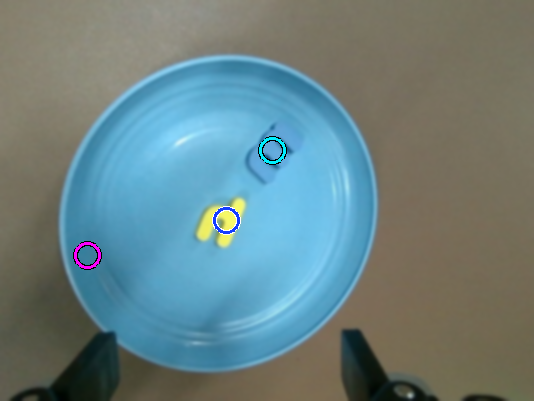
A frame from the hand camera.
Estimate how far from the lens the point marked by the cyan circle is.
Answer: 24.3 cm.
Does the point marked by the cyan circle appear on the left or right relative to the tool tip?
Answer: From what I can see, right.
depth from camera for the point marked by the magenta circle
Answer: 21.6 cm from the camera.
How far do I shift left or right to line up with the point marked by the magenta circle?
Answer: About 8.5 cm left.
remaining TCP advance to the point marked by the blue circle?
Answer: Looks like 8.2 cm.
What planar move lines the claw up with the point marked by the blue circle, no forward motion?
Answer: Move the gripper 0.7 cm left and 3.6 cm up.
